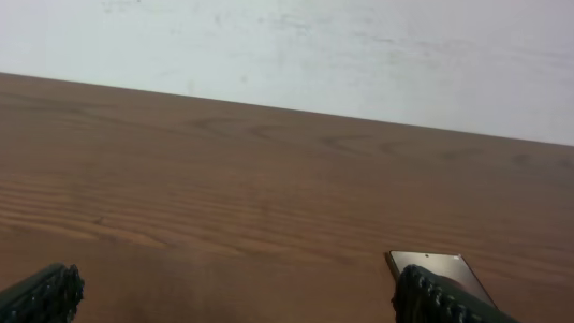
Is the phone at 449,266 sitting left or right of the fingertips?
right
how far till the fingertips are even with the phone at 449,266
18.7 centimetres
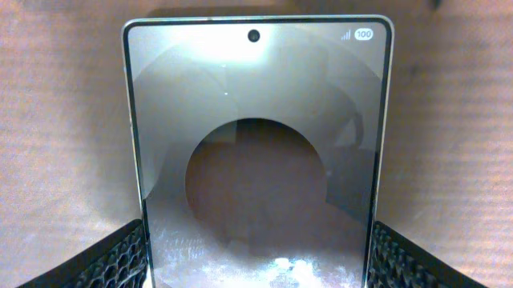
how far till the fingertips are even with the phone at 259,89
1.2 centimetres
